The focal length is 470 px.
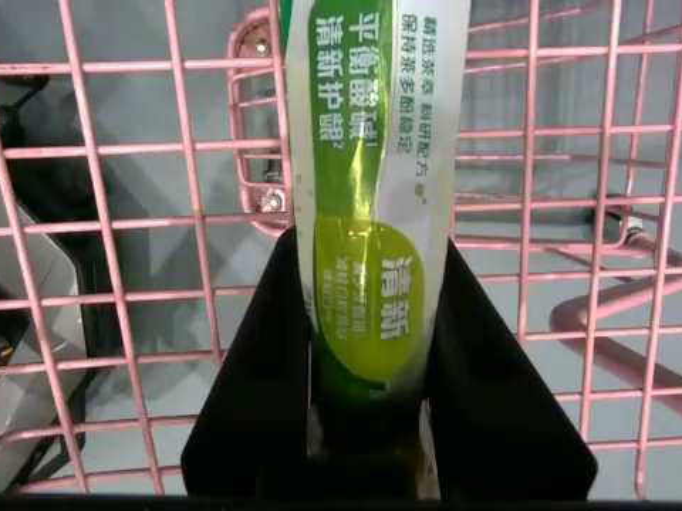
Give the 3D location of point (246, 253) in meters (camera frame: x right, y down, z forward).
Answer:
(-0.152, -0.002, 0.734)

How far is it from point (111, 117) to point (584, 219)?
75.1cm

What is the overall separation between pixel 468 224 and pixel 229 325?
0.409m

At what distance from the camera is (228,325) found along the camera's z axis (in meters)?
0.734

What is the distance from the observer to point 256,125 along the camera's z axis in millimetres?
634

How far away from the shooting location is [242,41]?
0.582 metres

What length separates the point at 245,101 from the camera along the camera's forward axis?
61.4 cm

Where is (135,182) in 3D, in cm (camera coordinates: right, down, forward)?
(-33.0, -11.6, 72.8)

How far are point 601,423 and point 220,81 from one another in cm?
86.8

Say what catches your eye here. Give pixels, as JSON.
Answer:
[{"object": "green box", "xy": [365, 156]}]

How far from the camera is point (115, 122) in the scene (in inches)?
28.02

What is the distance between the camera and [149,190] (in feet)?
2.399

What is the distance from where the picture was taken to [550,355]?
0.807 meters

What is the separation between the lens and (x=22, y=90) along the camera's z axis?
620mm

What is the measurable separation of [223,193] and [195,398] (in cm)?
34.6
